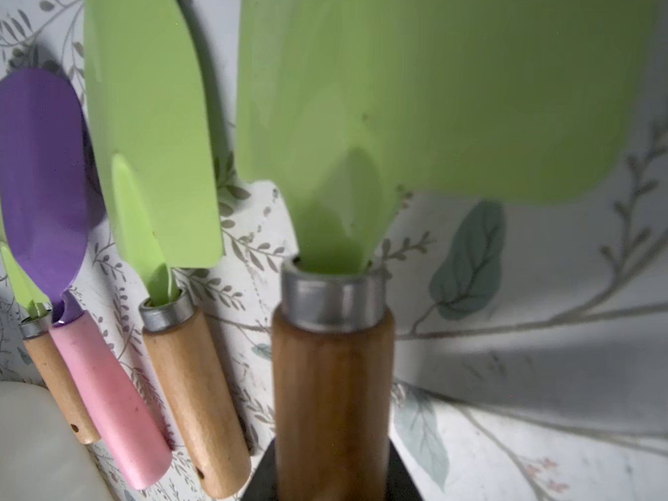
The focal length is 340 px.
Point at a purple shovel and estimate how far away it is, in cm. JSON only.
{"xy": [36, 109], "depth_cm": 13.2}
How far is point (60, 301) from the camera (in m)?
0.158
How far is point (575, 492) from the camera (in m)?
0.083
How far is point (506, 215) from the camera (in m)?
0.070
